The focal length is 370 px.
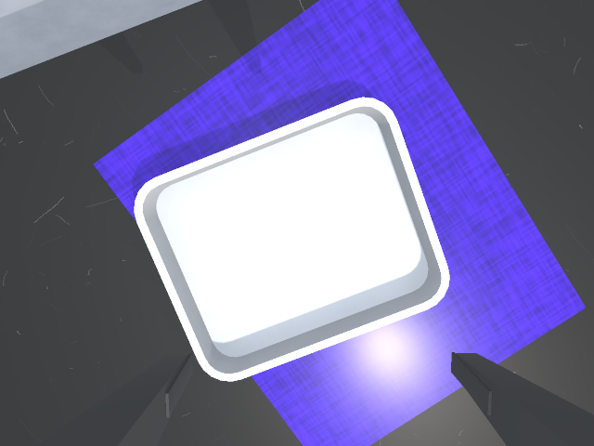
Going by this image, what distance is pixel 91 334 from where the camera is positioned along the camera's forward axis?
382 mm

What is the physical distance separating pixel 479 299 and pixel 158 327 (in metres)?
0.34

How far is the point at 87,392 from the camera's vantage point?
15.32 inches

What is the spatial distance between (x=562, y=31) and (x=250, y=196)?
1.123 feet

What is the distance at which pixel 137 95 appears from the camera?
35.6 cm

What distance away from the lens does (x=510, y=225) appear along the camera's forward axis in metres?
0.37

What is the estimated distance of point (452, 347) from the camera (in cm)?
38.7

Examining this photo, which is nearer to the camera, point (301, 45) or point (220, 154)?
point (220, 154)

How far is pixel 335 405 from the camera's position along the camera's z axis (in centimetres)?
39.3

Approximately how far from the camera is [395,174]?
1.192 feet

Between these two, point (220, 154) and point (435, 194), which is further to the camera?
point (435, 194)

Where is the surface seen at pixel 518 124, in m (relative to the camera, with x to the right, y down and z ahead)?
(0.219, -0.098, 0.363)

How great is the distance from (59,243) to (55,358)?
122mm

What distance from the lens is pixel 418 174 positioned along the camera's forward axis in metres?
0.37

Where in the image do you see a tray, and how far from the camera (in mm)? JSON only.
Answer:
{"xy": [294, 240], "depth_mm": 369}

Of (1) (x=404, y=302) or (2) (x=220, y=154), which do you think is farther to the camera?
(1) (x=404, y=302)

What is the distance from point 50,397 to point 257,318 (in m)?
0.24

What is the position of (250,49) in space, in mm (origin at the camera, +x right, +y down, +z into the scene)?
(-45, -166, 352)
